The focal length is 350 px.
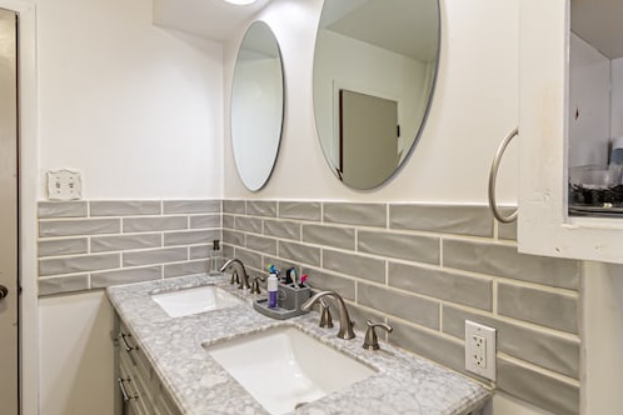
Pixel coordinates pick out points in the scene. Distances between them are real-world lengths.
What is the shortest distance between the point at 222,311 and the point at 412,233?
2.43 ft

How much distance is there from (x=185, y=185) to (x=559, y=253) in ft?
5.53

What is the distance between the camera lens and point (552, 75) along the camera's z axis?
0.47 meters

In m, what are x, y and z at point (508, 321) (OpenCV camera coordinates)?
(0.41, 0.24, 0.71)

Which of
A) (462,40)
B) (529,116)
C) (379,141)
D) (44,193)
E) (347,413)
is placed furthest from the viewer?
(44,193)

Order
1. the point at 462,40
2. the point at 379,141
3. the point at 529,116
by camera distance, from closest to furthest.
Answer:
1. the point at 529,116
2. the point at 462,40
3. the point at 379,141

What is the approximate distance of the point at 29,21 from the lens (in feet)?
4.81

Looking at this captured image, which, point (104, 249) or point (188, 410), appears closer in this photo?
point (188, 410)

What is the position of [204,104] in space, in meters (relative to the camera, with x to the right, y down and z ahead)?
(-0.56, -0.55, 1.87)

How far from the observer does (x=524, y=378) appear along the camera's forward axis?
69 centimetres

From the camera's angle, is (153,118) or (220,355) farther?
(153,118)

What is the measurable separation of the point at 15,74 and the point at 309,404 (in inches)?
66.1

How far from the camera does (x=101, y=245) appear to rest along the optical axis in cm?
161

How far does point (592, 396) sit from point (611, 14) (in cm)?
64

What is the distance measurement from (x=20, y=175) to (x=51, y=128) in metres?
0.23

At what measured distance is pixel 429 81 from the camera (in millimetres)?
864

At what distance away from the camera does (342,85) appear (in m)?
1.15

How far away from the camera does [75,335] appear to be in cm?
159

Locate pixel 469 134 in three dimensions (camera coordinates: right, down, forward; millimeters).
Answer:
(364, -168, 789)

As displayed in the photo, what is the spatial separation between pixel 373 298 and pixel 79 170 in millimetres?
1393

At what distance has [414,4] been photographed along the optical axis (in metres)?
0.91

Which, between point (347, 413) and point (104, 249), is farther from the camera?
point (104, 249)

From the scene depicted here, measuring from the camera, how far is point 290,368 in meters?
1.09
